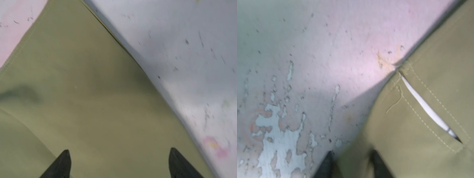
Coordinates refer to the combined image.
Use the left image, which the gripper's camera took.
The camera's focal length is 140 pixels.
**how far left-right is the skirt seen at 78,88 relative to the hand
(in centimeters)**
left: 5.1

